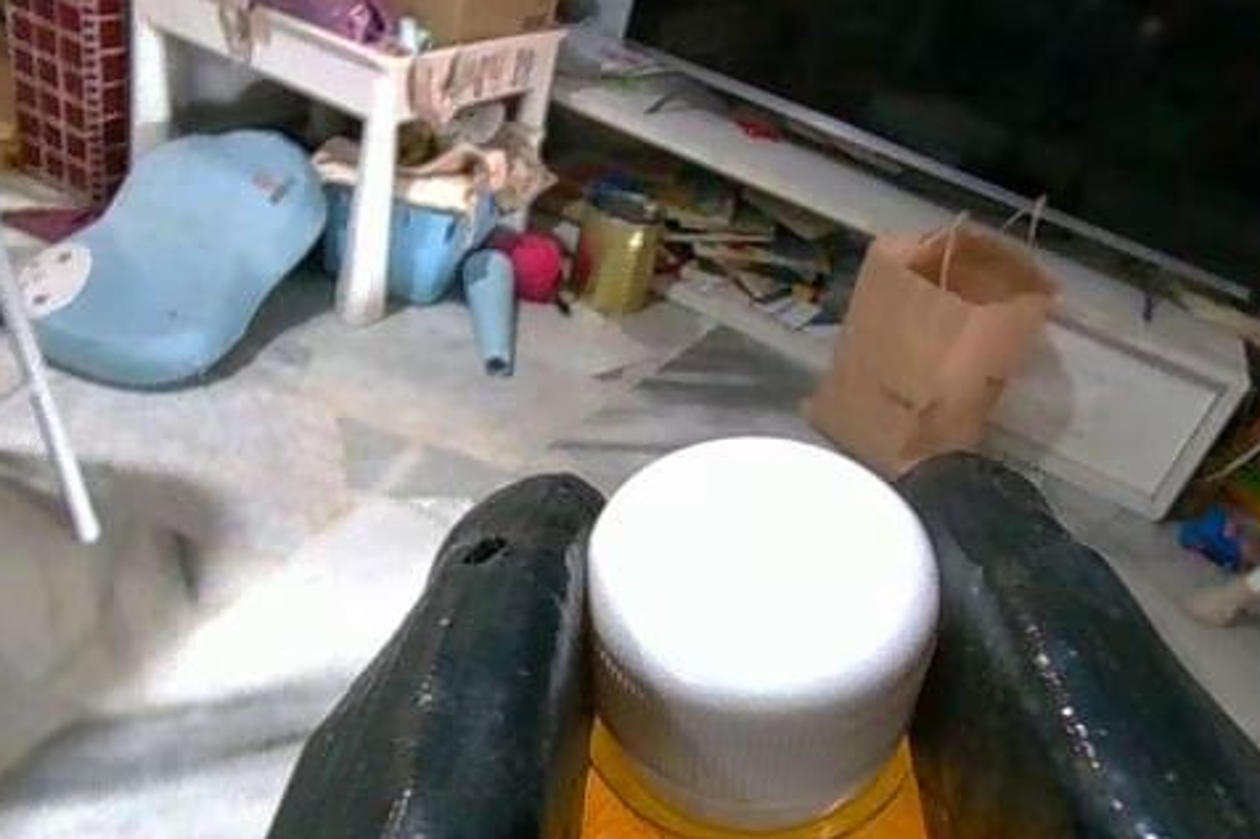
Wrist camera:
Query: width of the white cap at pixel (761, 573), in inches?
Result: 0.9 inches
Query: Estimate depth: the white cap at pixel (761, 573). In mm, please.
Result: 77 millimetres
